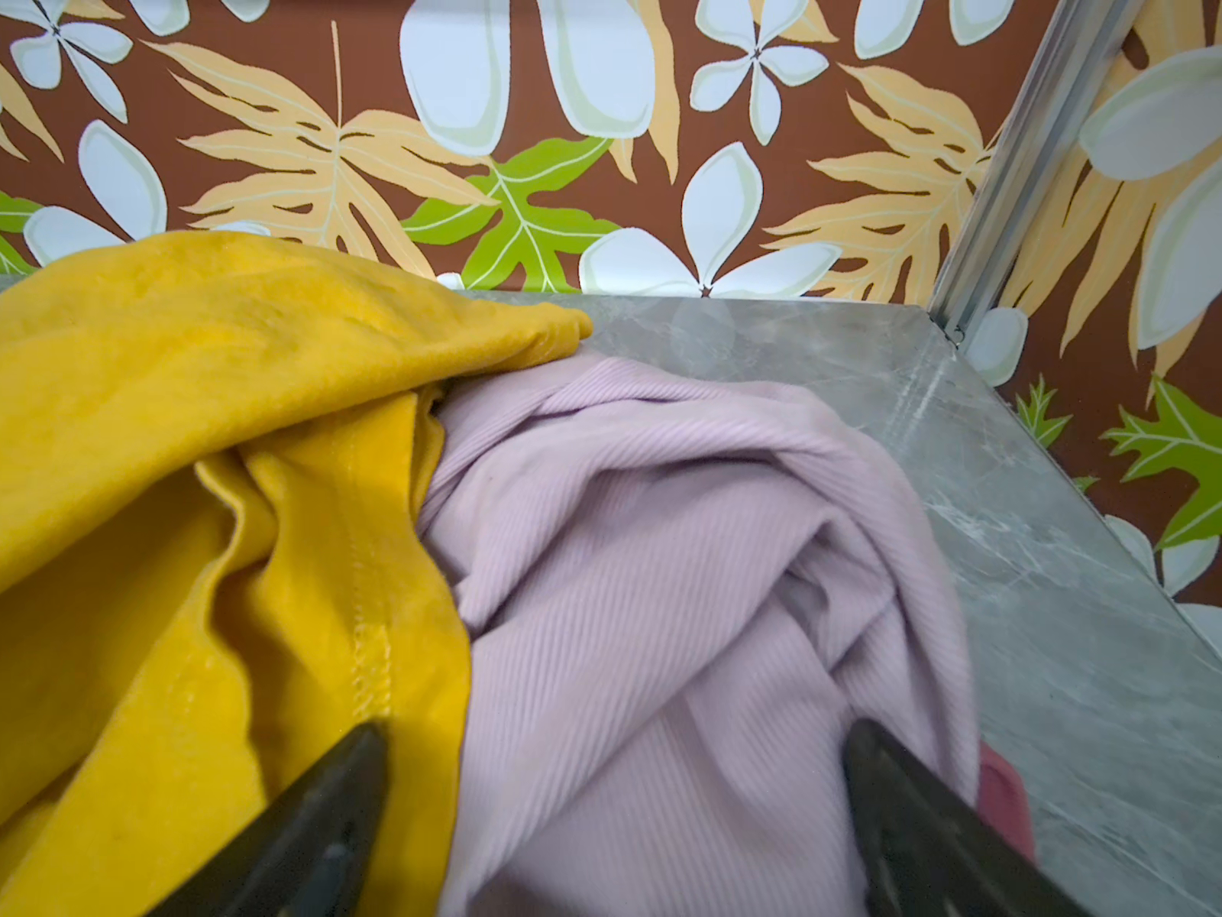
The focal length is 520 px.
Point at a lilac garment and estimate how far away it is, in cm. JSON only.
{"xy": [681, 542], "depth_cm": 9.4}
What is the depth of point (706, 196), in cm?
42.6
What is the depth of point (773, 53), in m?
0.365
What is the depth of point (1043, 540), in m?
0.259
